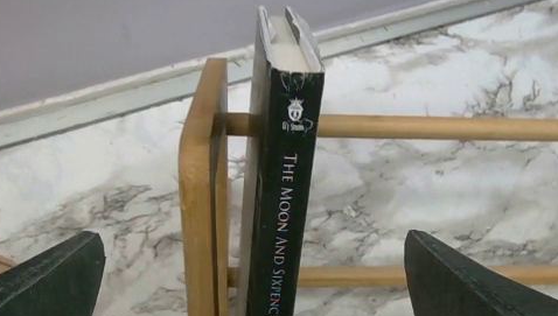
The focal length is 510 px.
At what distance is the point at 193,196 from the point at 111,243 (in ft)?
0.839

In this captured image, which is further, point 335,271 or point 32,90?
point 32,90

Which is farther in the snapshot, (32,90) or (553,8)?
(553,8)

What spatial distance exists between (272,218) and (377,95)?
333 millimetres

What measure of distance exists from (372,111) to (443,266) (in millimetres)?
363

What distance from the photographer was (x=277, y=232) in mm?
167

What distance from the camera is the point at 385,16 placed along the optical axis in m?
0.511

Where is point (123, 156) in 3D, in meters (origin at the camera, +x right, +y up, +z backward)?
(-0.134, 0.001, -0.434)

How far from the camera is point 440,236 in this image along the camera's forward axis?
1.404ft

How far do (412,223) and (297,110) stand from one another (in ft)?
1.014

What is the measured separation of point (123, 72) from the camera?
0.456 m

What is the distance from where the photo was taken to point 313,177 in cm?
43.9

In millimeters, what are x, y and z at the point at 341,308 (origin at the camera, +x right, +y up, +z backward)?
(50, -121, -399)

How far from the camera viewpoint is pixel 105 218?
0.413 metres

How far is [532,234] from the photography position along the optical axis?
1.423ft

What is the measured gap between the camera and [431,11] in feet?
1.699

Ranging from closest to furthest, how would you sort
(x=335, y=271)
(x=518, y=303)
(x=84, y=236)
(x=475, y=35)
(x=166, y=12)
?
(x=518, y=303), (x=84, y=236), (x=335, y=271), (x=166, y=12), (x=475, y=35)

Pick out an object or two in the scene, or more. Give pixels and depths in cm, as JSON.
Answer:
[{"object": "black book", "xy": [281, 243], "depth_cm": 16.9}, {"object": "light-wood shelf", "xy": [501, 128], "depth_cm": 32.5}]
